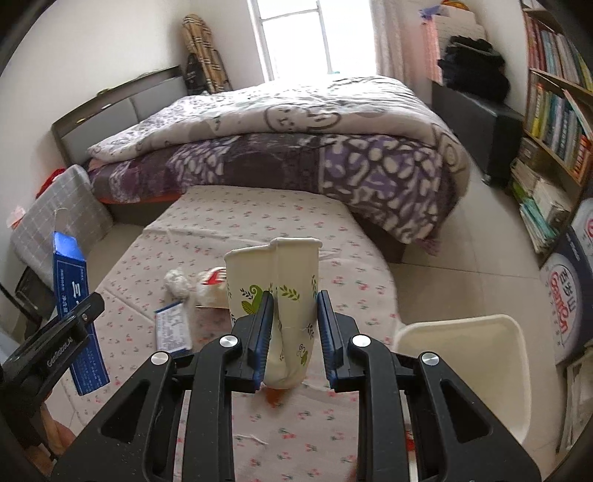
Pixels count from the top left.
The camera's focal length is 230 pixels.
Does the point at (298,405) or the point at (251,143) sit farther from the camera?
the point at (251,143)
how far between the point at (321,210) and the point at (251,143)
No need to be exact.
28 cm
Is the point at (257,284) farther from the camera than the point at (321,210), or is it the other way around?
the point at (321,210)
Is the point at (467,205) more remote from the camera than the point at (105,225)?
no
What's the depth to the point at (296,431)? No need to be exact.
19 cm
